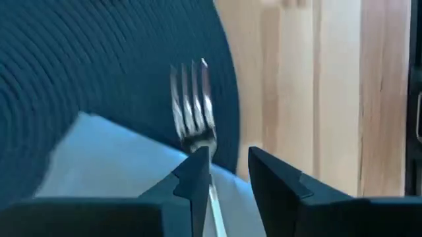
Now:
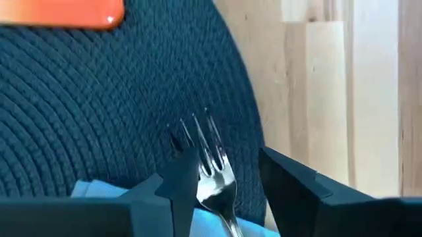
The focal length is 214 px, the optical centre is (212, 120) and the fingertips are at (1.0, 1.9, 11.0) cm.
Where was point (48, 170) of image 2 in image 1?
[50, 103]
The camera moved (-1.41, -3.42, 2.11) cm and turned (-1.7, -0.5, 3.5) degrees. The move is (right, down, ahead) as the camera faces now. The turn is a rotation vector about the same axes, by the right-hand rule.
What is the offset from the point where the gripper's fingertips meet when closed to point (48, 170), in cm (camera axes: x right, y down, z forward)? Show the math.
Match in image 1: (50, 103)
Lens distortion: small
With the camera's turn undone = (50, 103) rotated by (1.7, 0.5, -3.5) degrees = (52, 107)
Shift in y = 107 - 170 = -63 px
Pixels from centre = 107 - 120 = -13 px
Depth = (focal length * move down - pixels from centre * move ahead) / shift = (214 * (-3.42) - (-13) * 2.11) / (-63) = (-731.88 - (-27.43)) / (-63) = -704.45 / (-63) = 11.2 cm
Right of the camera = (x - centre x) * depth / focal length = (48 - 212) * 11.2 / 214 = -8.6 cm
Down from the camera = (y - centre y) * depth / focal length = (170 - 120) * 11.2 / 214 = 2.6 cm
Offset = (right, down, depth) - fingertips = (-8.6, 2.6, 11.2) - (1.0, 1.9, 11.0) = (-9.6, 0.7, 0.2) cm
Would the fingertips close on that exact spot? no
